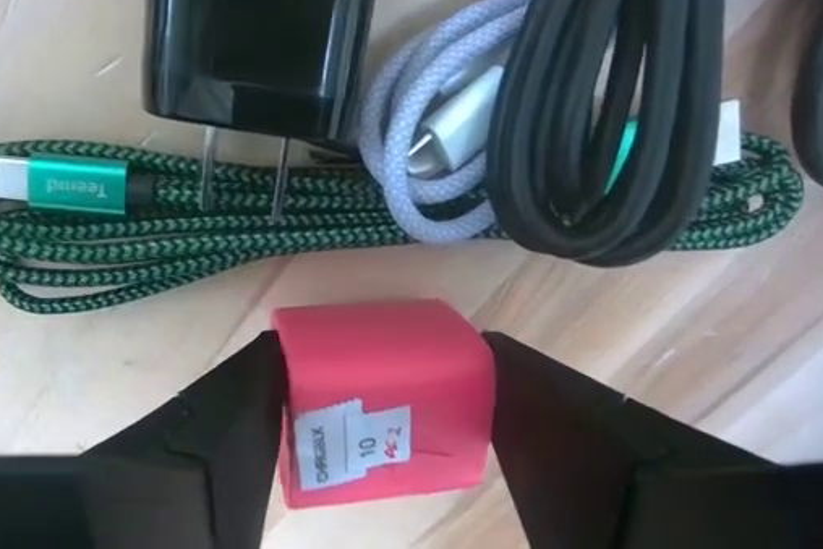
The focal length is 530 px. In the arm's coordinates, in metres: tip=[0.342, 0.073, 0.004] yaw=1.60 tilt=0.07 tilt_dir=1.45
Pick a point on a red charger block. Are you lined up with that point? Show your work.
Red charger block: pixel (388, 360)
Where the gripper would land: (385, 352)
Gap right in the image: about -0.001 m
Gap up in the image: about 0.005 m
Image right, in the arm's axes = (cos(yaw), sin(yaw)) = (cos(1.60), sin(1.60)) = (-0.029, 1.000)
Image up, in the arm's axes = (-sin(yaw), cos(yaw)) = (-1.000, -0.029)
Move = gap right * image right + gap up * image up = -0.001 * (-0.029, 1.000) + 0.005 * (-1.000, -0.029) = (-0.005, -0.001) m
Target = tip + move = (0.342, 0.073) + (-0.005, -0.001) = (0.337, 0.072) m
Length of the move = sqrt((-0.005)^2 + (-0.001)^2) = 0.005 m
Lined up (within 0.02 m)? 0.005 < 0.02, so yes
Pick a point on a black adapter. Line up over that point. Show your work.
Black adapter: pixel (258, 28)
Where the gripper would land: (385, 352)
Gap right in the image: about -0.021 m
Gap up in the image: about 0.060 m
Image right, in the arm's axes = (cos(yaw), sin(yaw)) = (cos(1.60), sin(1.60)) = (-0.029, 1.000)
Image up, in the arm's axes = (-sin(yaw), cos(yaw)) = (-1.000, -0.029)
Move = gap right * image right + gap up * image up = -0.021 * (-0.029, 1.000) + 0.060 * (-1.000, -0.029) = (-0.059, -0.023) m
Target = tip + move = (0.342, 0.073) + (-0.059, -0.023) = (0.283, 0.050) m
Length of the move = sqrt((-0.059)^2 + (-0.023)^2) = 0.063 m
Already lined up (within 0.02 m)? 0.063 >= 0.02, so no
